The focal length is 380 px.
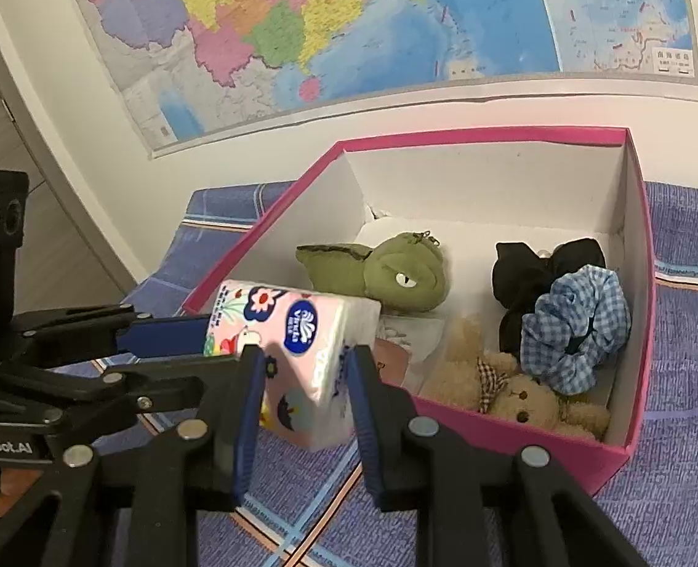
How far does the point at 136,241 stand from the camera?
1.240 meters

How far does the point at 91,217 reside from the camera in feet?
4.030

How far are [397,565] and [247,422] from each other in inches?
6.78

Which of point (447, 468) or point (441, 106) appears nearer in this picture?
point (447, 468)

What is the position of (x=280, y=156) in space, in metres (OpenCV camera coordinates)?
(-0.094, -0.178, 0.507)

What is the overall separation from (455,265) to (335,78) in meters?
0.233

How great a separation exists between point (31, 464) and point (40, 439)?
0.012 metres

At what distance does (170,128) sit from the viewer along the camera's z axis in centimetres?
60.5

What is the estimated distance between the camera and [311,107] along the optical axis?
413 millimetres

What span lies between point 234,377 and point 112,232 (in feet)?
5.034

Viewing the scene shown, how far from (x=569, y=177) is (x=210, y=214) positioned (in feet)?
1.838

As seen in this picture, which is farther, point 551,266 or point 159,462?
point 551,266

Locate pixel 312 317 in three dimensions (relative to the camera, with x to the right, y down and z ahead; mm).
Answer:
(-12, 11, 124)

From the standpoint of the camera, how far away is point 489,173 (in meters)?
0.317

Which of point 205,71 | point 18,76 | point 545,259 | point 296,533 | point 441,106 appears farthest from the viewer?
point 18,76

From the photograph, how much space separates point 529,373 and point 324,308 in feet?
0.474

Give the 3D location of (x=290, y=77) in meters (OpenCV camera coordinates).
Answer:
(-0.064, -0.241, 0.396)

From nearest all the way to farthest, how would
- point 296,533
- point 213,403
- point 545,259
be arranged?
point 213,403
point 296,533
point 545,259

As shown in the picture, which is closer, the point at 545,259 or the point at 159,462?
the point at 159,462

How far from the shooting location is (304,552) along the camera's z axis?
197 millimetres

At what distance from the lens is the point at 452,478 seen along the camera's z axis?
0.214 ft

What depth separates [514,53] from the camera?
0.827 ft

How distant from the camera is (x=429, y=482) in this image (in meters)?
0.066
